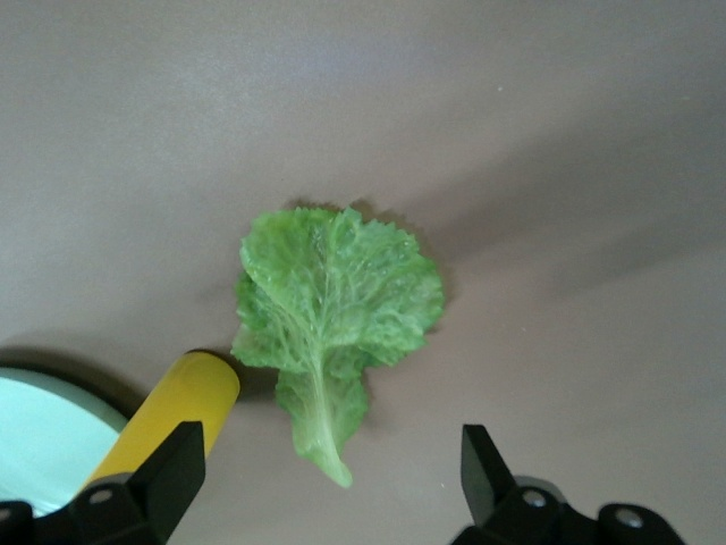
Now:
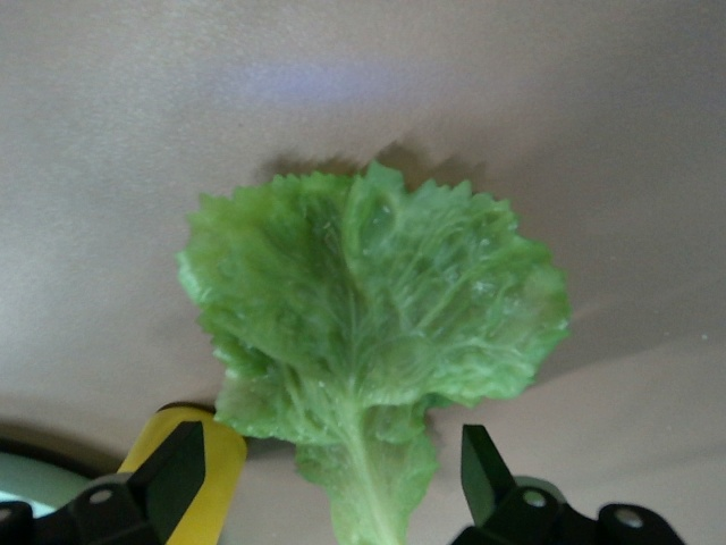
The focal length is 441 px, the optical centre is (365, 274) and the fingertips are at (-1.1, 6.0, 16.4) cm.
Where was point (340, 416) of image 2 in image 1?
[310, 353]
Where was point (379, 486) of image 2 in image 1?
[328, 410]
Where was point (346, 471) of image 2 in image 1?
[309, 396]
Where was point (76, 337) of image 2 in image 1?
[146, 295]
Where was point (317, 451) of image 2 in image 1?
[292, 380]
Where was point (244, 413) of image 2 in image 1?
[249, 351]
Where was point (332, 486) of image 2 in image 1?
[298, 408]
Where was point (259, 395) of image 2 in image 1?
[259, 342]
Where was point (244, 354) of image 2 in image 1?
[254, 314]
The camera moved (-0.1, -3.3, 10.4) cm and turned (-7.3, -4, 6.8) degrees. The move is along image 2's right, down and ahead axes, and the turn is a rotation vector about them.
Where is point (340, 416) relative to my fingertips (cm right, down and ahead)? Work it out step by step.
Same point in image 1: (310, 353)
Lens distortion: small
Without the rotation = (310, 353) rotated by (7.3, 4, -6.8) degrees = (348, 300)
Parallax in y = 300 - 416 = -116 px
Pixels from centre = 300 - 274 = 26 px
Depth = (focal length × move down - pixels from centre × move ahead) / parallax = (441 × (-3.3) - 26 × 10.4) / (-116) = (-1455.3 - 270.4) / (-116) = -1725.7 / (-116) = 14.9 cm
Right of the camera = (x - centre x) × depth / focal length = (340 - 365) × 14.9 / 441 = -0.8 cm
Down from the camera = (y - centre y) × depth / focal length = (416 - 274) × 14.9 / 441 = 4.8 cm
From the fingertips = (right, down, depth) - fingertips = (-0.8, 4.8, 14.9) - (-1.1, 6.0, 16.4) = (0.3, -1.2, -1.5) cm
Is that point where the fingertips would close? maybe
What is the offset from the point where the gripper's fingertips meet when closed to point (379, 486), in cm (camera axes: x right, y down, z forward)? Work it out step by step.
Same point in image 1: (328, 410)
Lens distortion: small
Without the rotation = (328, 410) rotated by (7.3, 4, -6.8) degrees = (372, 352)
Parallax in y = 352 - 486 = -134 px
Pixels from centre = 352 - 274 = 78 px
Depth = (focal length × move down - pixels from centre × move ahead) / parallax = (441 × (-3.3) - 78 × 10.4) / (-134) = (-1455.3 - 811.2) / (-134) = -2266.5 / (-134) = 16.9 cm
Right of the camera = (x - centre x) × depth / focal length = (379 - 365) × 16.9 / 441 = 0.5 cm
Down from the camera = (y - centre y) × depth / focal length = (486 - 274) × 16.9 / 441 = 8.1 cm
From the fingertips = (right, down, depth) - fingertips = (0.5, 8.1, 16.9) - (-1.1, 6.0, 16.4) = (1.6, 2.1, 0.5) cm
Is that point where the fingertips would close? no
